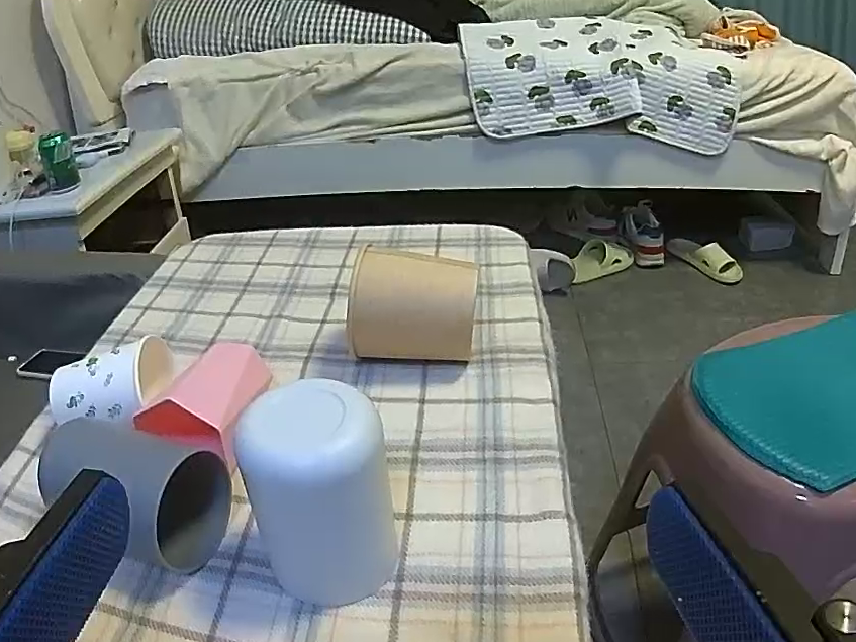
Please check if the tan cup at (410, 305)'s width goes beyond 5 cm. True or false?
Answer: true
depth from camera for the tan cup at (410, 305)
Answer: 43.0 cm
